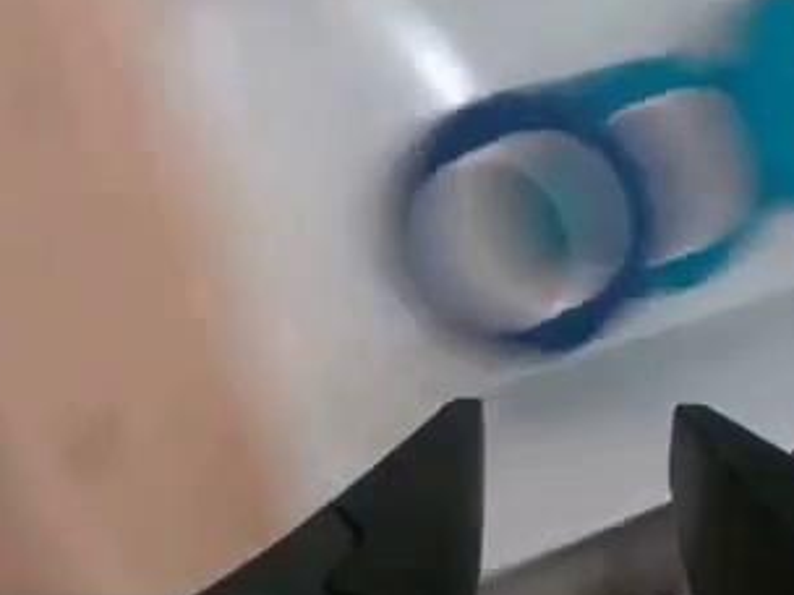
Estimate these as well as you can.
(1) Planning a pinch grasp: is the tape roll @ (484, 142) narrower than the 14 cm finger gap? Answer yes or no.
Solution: yes
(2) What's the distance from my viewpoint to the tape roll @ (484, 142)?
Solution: approx. 18.7 cm
